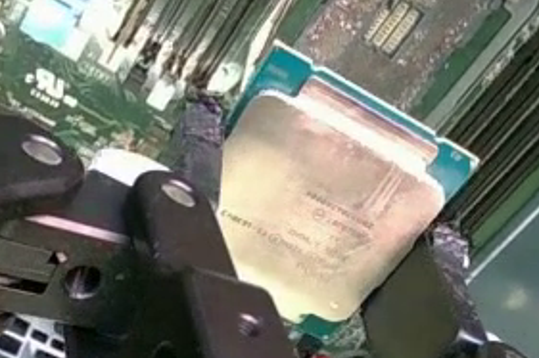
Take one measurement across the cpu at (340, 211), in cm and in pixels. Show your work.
Actual span ≈ 4.2 cm
Endpoints: (223, 139), (406, 252)
Span in pixels = sqrt((406 - 223)^2 + (252 - 139)^2) = 215 px
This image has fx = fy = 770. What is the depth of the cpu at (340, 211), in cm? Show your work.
Depth = focal length * actual span / span in pixels = 770 * 4.2 / 215 = 15.0 cm
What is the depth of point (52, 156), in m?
0.10
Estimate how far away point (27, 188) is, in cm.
9.5
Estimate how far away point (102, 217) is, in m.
0.11
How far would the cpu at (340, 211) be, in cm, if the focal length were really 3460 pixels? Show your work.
Depth = focal length * actual span / span in pixels = 3460 * 4.2 / 215 = 67.6 cm
